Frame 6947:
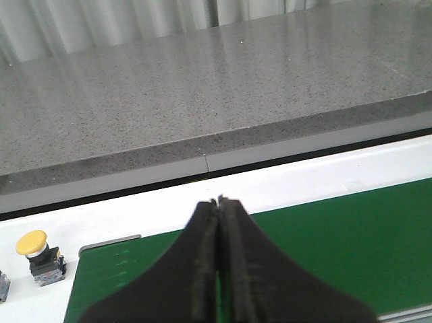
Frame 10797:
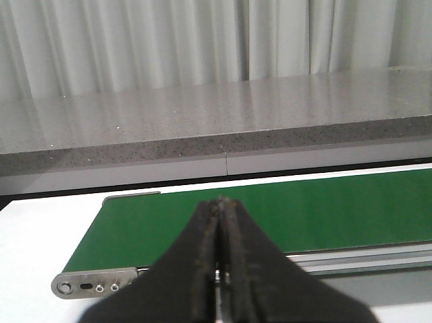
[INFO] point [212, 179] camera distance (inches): 25.5
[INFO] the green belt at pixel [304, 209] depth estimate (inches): 15.1
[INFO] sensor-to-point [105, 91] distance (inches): 47.3
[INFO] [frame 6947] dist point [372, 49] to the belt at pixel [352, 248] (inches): 20.6
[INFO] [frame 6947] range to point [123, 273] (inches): 15.1
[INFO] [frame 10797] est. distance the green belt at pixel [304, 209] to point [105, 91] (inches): 39.3
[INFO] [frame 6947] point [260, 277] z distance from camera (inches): 2.7
